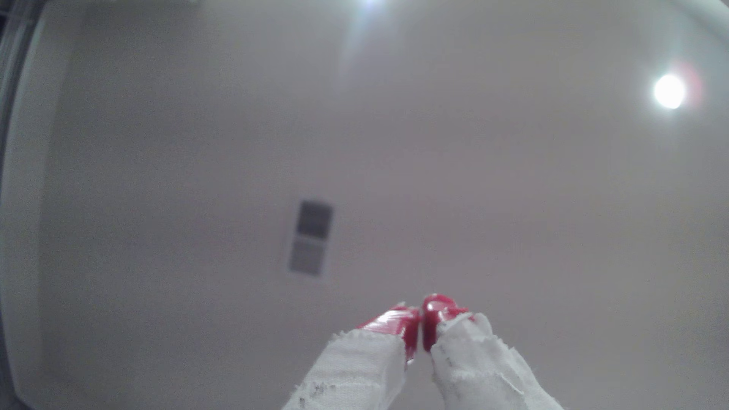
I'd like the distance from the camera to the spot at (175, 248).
33.7 inches.
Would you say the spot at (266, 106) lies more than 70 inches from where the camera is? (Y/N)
N.
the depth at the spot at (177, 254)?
33.8 inches.
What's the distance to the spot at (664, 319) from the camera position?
30.6 inches.
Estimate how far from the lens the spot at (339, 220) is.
32.3 inches.
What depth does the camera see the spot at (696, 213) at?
29.7 inches.
